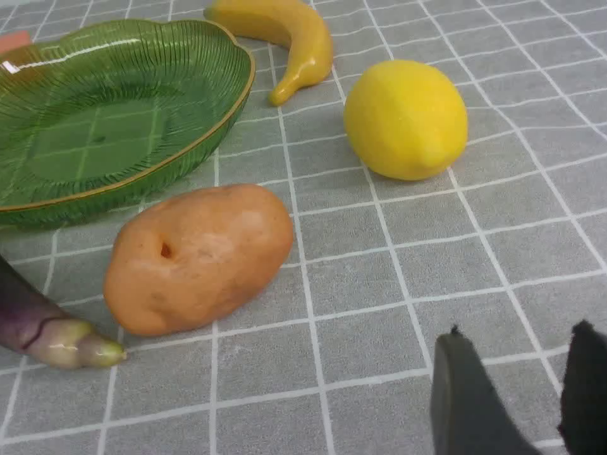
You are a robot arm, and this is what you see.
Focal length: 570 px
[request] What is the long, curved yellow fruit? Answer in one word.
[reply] Banana
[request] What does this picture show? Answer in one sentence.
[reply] A robot gripper is over a gray tablecloth with a white grid, where a green dish and several pieces of produce that look like toys are laid out.
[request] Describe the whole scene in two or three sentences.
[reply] A gray cloth with white grid lines covers the surface, with a shiny green dish at the upper left. Around it lie a banana, a round yellow fruit, a brownish-orange potato-like item and a dark purple item with a pale greenish tip. Two dark gripper fingers show at the lower right.
[request] Calculate the distance from the potato at column 197, row 256 to the point at column 537, row 160. (in centimetres) Reply in plain English.
[reply] The distance separating the potato at column 197, row 256 and the point at column 537, row 160 is roughly 21.4cm.
